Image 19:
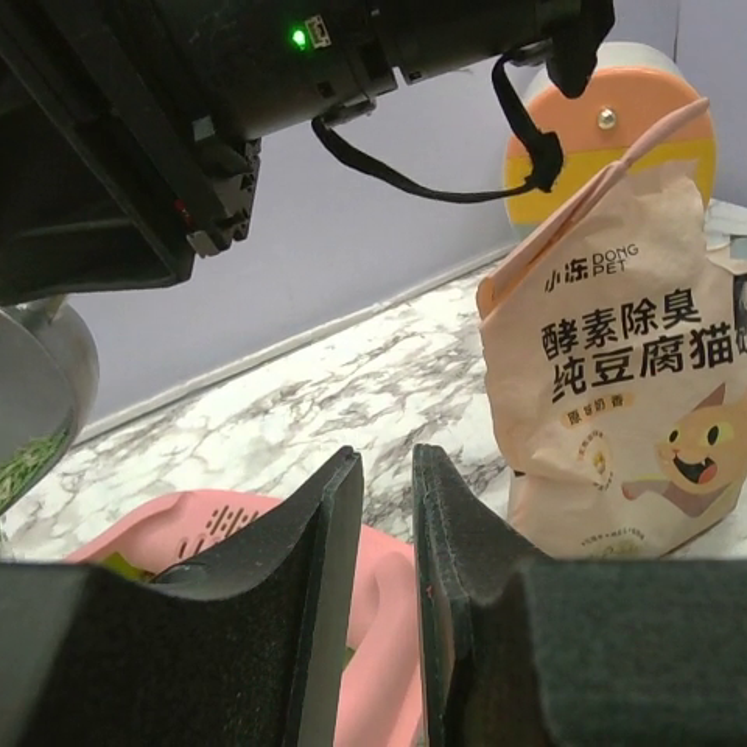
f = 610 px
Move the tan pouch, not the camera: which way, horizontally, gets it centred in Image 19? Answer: left
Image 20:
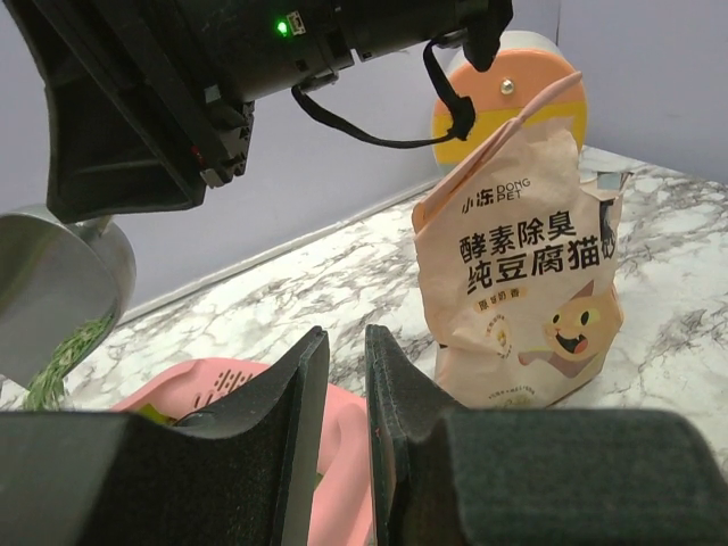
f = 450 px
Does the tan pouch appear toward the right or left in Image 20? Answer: right
